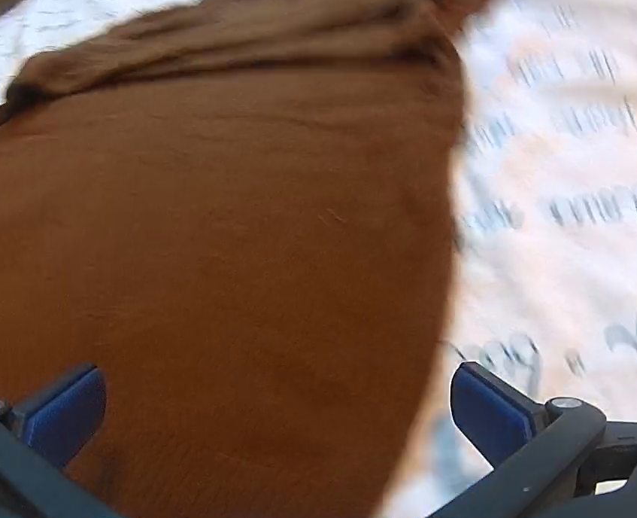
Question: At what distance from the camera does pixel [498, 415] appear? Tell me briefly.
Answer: Seen from the camera, pixel [498, 415] lies at a depth of 0.104 metres.

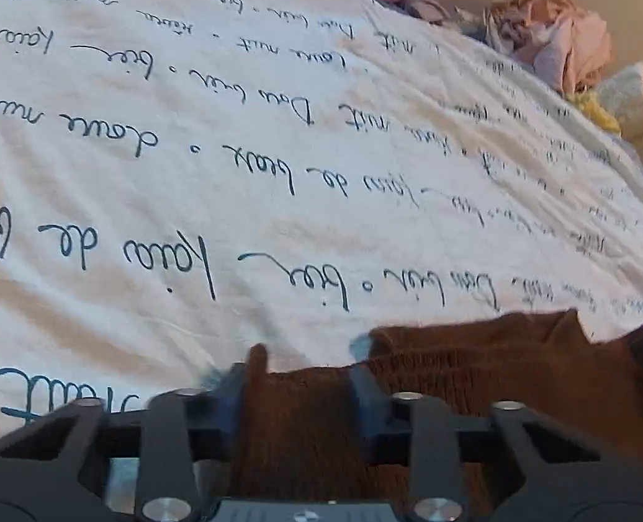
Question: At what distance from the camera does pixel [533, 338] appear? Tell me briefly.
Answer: Seen from the camera, pixel [533, 338] lies at a depth of 0.229 metres.

